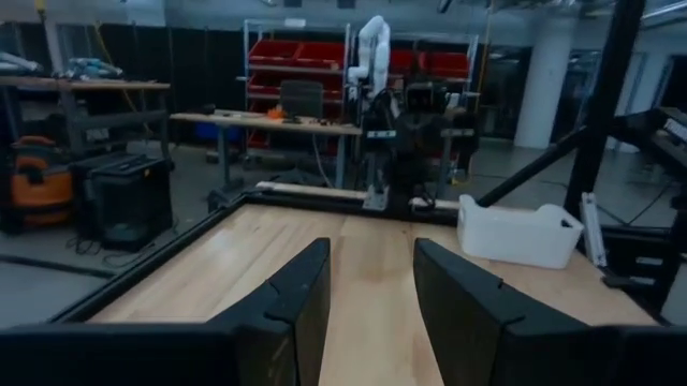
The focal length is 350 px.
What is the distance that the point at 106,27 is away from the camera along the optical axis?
12.685ft

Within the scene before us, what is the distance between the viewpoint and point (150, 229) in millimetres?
2289

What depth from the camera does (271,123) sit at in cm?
298.0

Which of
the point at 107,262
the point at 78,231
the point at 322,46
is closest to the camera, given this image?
the point at 107,262

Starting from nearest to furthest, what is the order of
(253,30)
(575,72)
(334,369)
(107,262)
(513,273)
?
(334,369) < (513,273) < (107,262) < (253,30) < (575,72)

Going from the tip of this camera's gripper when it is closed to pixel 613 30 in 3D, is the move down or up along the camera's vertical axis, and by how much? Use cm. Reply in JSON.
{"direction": "up", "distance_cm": 32.4}

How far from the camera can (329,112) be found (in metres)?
3.527

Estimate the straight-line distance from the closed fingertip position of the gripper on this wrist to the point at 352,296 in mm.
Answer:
402

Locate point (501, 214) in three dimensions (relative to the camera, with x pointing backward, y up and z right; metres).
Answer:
(-0.651, -0.035, 0.292)

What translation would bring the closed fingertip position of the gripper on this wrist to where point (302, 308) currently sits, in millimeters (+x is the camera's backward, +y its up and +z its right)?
(44, -2, -18)

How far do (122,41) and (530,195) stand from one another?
4.664 metres

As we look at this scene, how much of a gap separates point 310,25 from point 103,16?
229.8 cm

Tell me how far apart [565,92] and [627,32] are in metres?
4.511

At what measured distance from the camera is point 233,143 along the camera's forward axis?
3.938 meters

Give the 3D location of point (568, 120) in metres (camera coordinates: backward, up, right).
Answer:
(-4.440, 0.975, 2.864)

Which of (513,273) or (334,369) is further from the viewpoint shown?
(513,273)

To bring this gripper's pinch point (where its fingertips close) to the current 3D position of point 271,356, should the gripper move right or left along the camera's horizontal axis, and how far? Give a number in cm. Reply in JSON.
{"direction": "left", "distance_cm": 2.1}

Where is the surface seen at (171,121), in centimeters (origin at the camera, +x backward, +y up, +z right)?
(-416.7, 89.9, -210.6)

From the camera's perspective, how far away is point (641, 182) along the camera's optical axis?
3.864 meters

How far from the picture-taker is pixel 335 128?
2.907 metres

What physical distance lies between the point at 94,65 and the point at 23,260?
2.330m

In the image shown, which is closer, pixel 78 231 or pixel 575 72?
pixel 78 231

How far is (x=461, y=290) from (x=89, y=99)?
13.240 feet

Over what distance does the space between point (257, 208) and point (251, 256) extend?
9.16 inches

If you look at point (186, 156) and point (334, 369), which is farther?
point (186, 156)

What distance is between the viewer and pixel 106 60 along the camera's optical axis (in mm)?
3871

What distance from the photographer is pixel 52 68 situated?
129.65 inches
